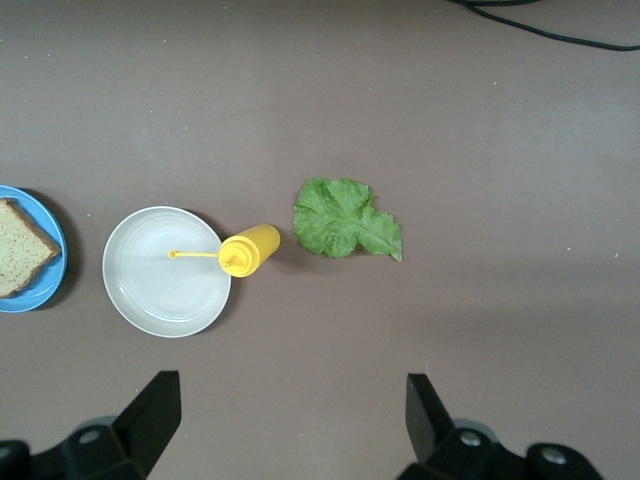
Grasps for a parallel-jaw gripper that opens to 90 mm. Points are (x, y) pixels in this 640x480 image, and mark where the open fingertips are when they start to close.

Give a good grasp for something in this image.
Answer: [[235, 218], [241, 289]]

